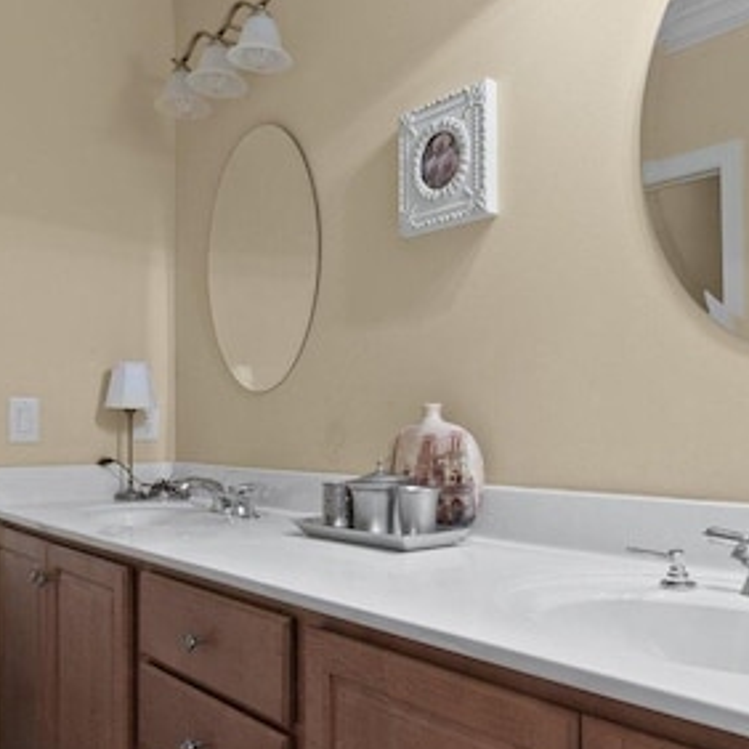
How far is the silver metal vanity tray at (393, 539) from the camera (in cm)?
138.5
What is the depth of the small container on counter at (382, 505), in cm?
146.7
